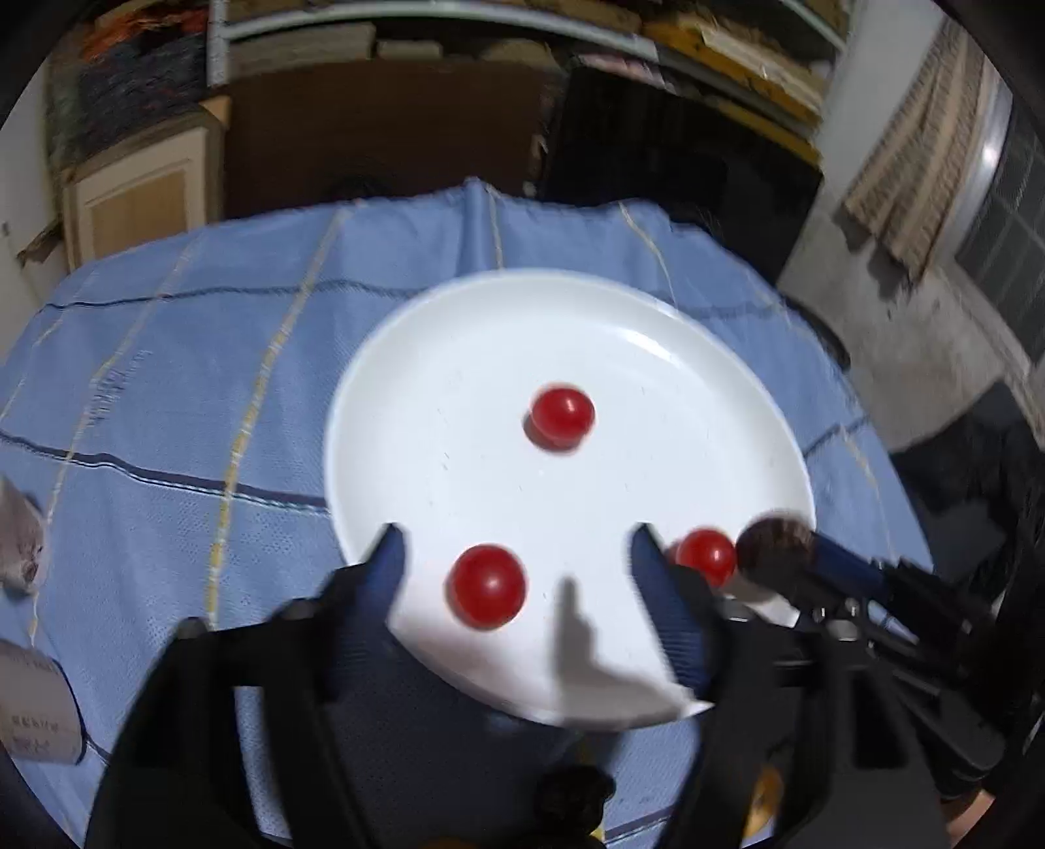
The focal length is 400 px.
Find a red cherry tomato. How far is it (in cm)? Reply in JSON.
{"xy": [488, 578], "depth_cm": 13.4}
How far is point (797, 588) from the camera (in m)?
0.123
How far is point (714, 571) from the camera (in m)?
0.151
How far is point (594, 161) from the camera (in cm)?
87.6
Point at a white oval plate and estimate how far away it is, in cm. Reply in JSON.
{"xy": [687, 446], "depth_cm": 22.5}
